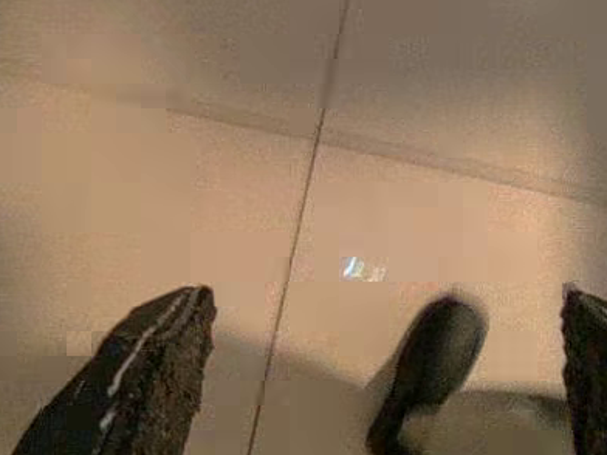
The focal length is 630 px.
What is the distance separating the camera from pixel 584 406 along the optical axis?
10.2 centimetres

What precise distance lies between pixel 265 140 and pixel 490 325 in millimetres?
291

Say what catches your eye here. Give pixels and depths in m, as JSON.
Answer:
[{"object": "floor tiles", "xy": [106, 192], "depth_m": 0.630}]

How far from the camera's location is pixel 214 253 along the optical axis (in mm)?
630

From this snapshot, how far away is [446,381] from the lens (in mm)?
593

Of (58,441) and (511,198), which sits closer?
(58,441)

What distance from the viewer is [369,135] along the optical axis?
63.5 centimetres

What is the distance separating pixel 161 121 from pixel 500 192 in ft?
1.144

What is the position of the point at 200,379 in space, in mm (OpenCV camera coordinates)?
(-19, 28, 115)

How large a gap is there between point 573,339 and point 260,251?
1.739 ft

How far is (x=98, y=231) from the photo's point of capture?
628mm

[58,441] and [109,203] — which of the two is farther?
[109,203]

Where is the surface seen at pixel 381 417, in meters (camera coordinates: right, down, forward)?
(0.075, 0.182, 0.616)

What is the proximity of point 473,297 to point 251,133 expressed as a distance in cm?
27.5

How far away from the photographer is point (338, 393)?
62.8 centimetres

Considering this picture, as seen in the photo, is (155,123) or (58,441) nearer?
(58,441)

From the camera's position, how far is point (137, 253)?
62.8 centimetres

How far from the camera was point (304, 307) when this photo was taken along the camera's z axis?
631mm
